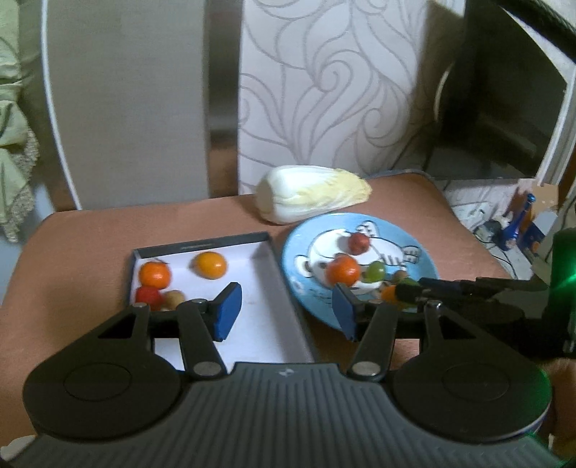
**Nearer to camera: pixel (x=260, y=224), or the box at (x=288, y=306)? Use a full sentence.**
Between pixel (x=260, y=224) and the box at (x=288, y=306), the one closer to the camera is the box at (x=288, y=306).

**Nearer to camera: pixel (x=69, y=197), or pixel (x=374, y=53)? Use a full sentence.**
Between pixel (x=69, y=197) and pixel (x=374, y=53), the one closer to the camera is pixel (x=69, y=197).

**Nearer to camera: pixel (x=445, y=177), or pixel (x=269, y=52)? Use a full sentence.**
Between pixel (x=445, y=177) and pixel (x=269, y=52), the one closer to the camera is pixel (x=269, y=52).

